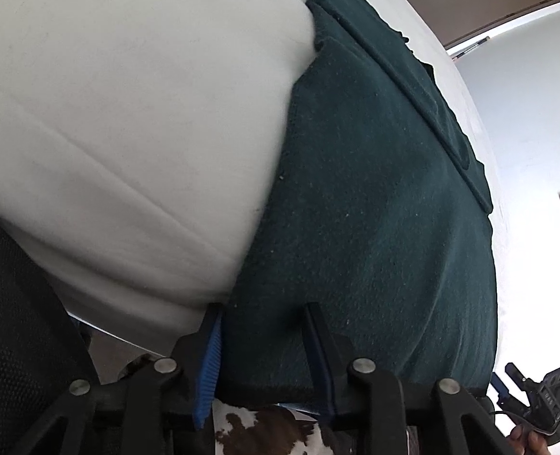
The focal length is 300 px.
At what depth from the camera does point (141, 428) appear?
0.050 meters

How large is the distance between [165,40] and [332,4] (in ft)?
0.747

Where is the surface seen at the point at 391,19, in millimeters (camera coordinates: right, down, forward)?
(255, -457, 499)

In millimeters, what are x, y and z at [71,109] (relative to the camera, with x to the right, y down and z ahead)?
(-77, -45, 83)

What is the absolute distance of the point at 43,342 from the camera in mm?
72

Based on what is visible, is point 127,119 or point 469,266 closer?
point 127,119

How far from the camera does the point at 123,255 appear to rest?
0.311 feet

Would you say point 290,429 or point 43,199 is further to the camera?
point 290,429

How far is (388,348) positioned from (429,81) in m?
0.431

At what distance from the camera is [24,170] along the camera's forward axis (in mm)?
72

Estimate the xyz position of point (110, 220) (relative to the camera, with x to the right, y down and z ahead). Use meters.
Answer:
(-0.059, -0.003, 0.091)

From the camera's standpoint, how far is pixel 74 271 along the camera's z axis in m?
0.092

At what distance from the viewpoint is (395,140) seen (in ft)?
0.769

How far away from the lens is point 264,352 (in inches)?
4.56

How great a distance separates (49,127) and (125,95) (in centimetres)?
3.4

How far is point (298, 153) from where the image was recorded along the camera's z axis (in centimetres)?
15.1

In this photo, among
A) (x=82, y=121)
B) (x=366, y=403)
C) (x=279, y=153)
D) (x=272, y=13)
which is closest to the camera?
(x=366, y=403)

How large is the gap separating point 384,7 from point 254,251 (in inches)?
27.87

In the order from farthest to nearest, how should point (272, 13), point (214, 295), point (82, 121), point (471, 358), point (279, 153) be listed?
point (471, 358) → point (272, 13) → point (279, 153) → point (214, 295) → point (82, 121)

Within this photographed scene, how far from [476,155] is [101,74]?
0.805 metres

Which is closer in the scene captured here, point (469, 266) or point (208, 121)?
point (208, 121)

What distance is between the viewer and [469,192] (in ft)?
1.375

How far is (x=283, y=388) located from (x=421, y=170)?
22.9cm
